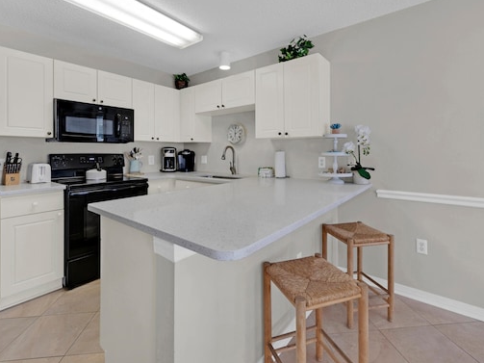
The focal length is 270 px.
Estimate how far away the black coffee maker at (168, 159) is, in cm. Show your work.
Edge pixels: (168, 146), (168, 172)
Physical size ≈ 36.7 cm
Apparent size = 172 - 146 = 26 px
Depth = focal length * physical size / apparent size = 270 * 36.7 / 26 = 381.1 cm
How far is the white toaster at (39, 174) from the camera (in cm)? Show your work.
Edge pixels: (28, 173), (51, 173)
Physical size ≈ 21.9 cm
Apparent size = 51 - 28 = 23 px
Depth = focal length * physical size / apparent size = 270 * 21.9 / 23 = 257.1 cm
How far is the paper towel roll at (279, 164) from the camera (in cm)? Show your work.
Edge pixels: (279, 150), (280, 178)
Physical size ≈ 29.9 cm
Apparent size = sqrt((280 - 279)^2 + (178 - 150)^2) = 28 px
Depth = focal length * physical size / apparent size = 270 * 29.9 / 28 = 288.3 cm
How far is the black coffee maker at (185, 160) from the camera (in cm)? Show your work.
Edge pixels: (185, 148), (185, 172)
Physical size ≈ 33.7 cm
Apparent size = 172 - 148 = 24 px
Depth = focal length * physical size / apparent size = 270 * 33.7 / 24 = 379.1 cm
